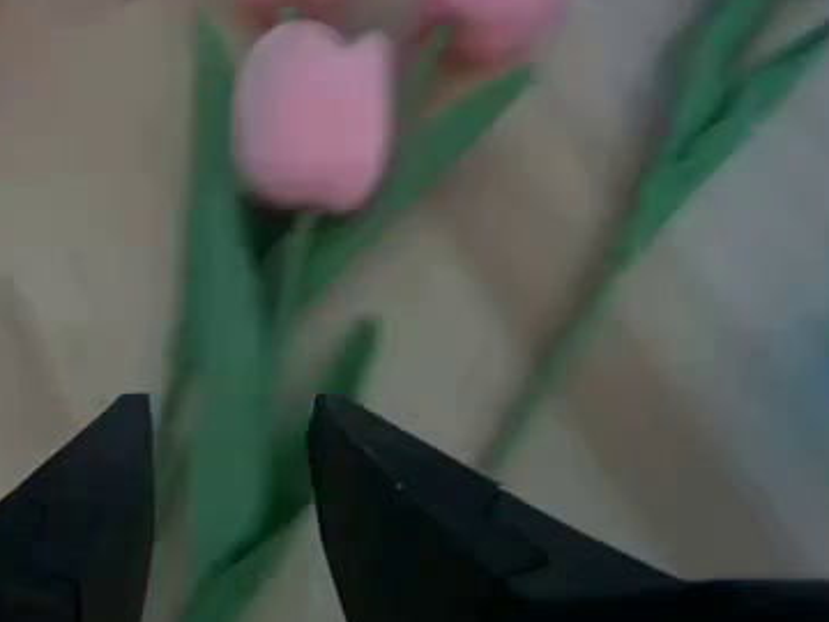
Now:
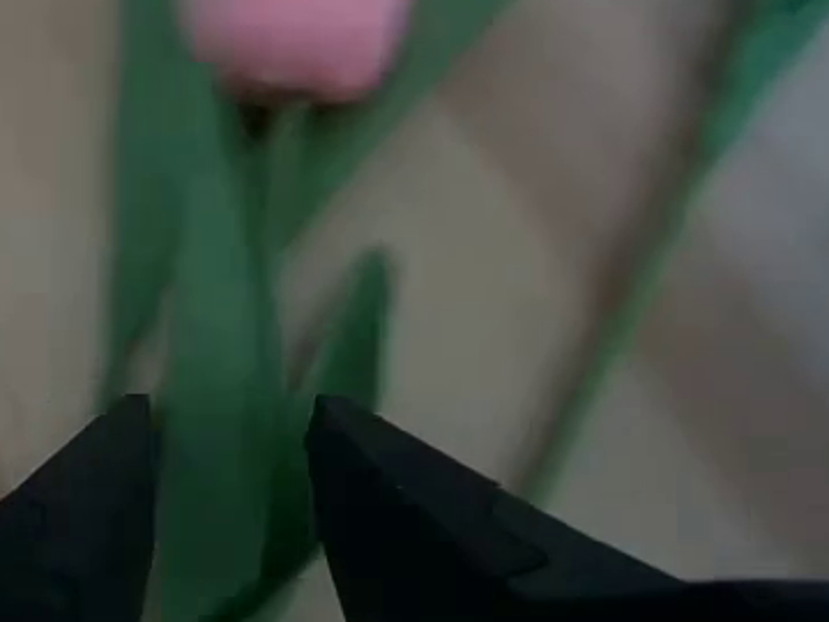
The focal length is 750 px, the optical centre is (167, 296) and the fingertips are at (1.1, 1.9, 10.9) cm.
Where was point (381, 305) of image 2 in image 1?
[365, 356]
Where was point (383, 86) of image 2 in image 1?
[368, 204]
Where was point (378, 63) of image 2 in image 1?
[371, 187]
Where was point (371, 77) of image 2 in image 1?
[366, 196]
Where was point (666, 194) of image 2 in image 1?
[589, 286]
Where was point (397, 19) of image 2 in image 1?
[386, 157]
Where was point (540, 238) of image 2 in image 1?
[491, 314]
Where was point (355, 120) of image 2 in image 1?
[353, 226]
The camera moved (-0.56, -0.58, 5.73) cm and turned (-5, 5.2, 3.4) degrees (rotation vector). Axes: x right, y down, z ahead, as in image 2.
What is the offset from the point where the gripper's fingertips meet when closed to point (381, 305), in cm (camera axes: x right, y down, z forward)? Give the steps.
In image 1: (365, 356)
Lens distortion: small
Corrected for the turn = (365, 356) rotated by (5, -5.2, -3.4) degrees = (294, 280)
Parallax in x = 294 - 381 = -87 px
Pixels from centre = 294 - 167 = 127 px
Depth = (focal length × move right - pixels from centre × move ahead) / parallax = (750 × (-0.56) - 127 × 5.73) / (-87) = (-420 - 727.71) / (-87) = -1147.71 / (-87) = 13.2 cm
Right of the camera = (x - centre x) × depth / focal length = (381 - 167) × 13.2 / 750 = 3.8 cm
Down from the camera = (y - centre y) × depth / focal length = (305 - 296) × 13.2 / 750 = 0.2 cm
From the fingertips = (right, down, depth) - fingertips = (3.8, 0.2, 13.2) - (1.1, 1.9, 10.9) = (2.7, -1.7, 2.3) cm
Between the fingers? no
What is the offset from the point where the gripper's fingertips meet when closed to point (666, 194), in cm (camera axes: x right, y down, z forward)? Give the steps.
In image 1: (589, 286)
Lens distortion: small
Corrected for the turn = (589, 286) rotated by (5, -5.2, -3.4) degrees = (503, 200)
Parallax in x = 503 - 666 = -163 px
Pixels from centre = 503 - 167 = 336 px
Depth = (focal length × move right - pixels from centre × move ahead) / parallax = (750 × (-0.56) - 336 × 5.73) / (-163) = (-420 - 1925.28) / (-163) = -2345.28 / (-163) = 14.4 cm
Right of the camera = (x - centre x) × depth / focal length = (666 - 167) × 14.4 / 750 = 9.6 cm
Down from the camera = (y - centre y) × depth / focal length = (194 - 296) × 14.4 / 750 = -2.0 cm
From the fingertips = (right, down, depth) - fingertips = (9.6, -2.0, 14.4) - (1.1, 1.9, 10.9) = (8.5, -3.9, 3.5) cm
Between the fingers? no
